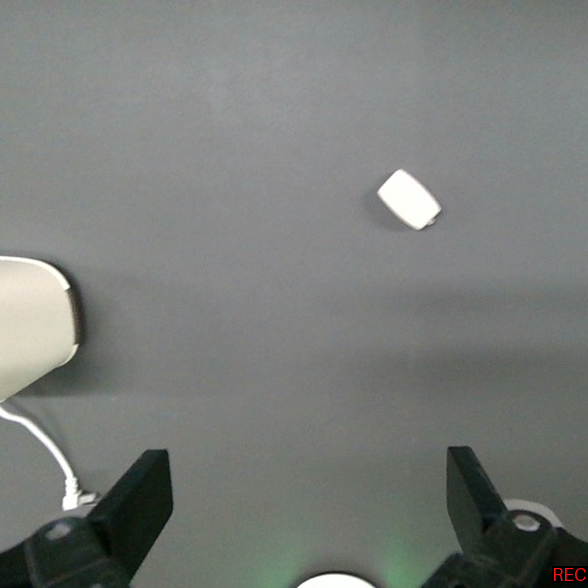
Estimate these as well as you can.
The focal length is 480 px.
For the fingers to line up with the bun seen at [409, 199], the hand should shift 8 centimetres right.
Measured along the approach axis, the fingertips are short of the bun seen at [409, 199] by 34 centimetres.
